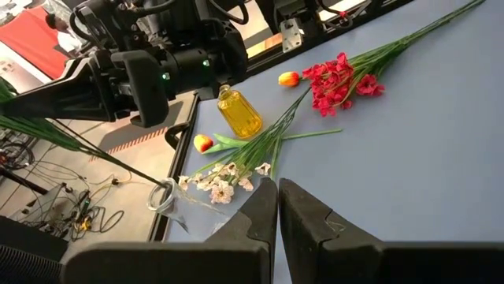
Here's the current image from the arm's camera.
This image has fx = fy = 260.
In which horizontal direction in the image should the gripper be moved to line up with the yellow vase at [240, 114]?
Left
If the gripper moves 300 millimetres forward, will its fingertips overshoot the yellow vase at [240, 114]?
Nope
Considering only the vertical axis of the image, is the white flower at [263, 168] down or up from the yellow vase at [240, 114]?
Down
would the gripper's fingertips end up short of the white flower at [263, 168] after going 200 millimetres forward?
Yep
